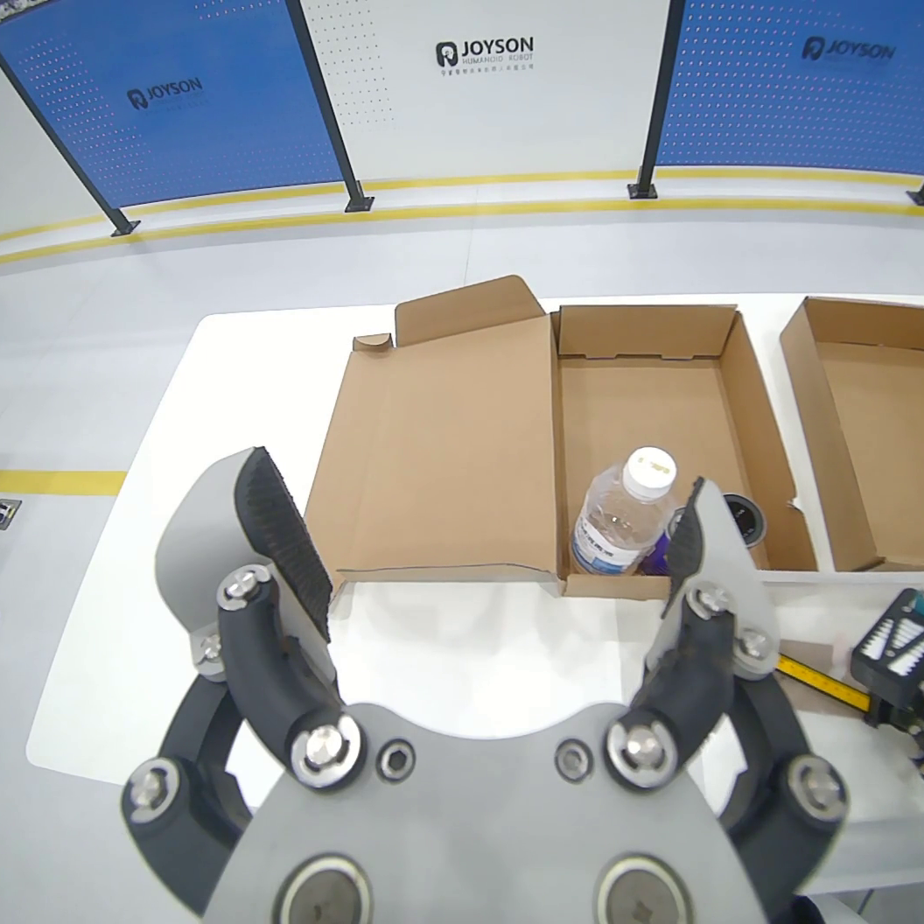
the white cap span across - 3.0 centimeters
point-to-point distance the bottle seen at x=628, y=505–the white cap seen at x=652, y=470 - 3.5 centimeters
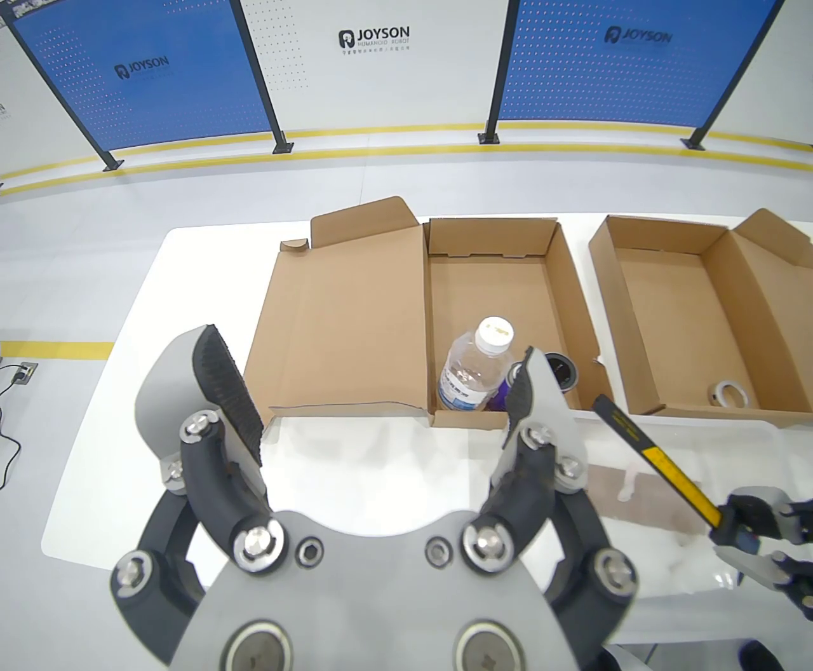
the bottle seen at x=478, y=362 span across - 5.9 centimeters
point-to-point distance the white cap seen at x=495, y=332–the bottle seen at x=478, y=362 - 3.9 centimeters
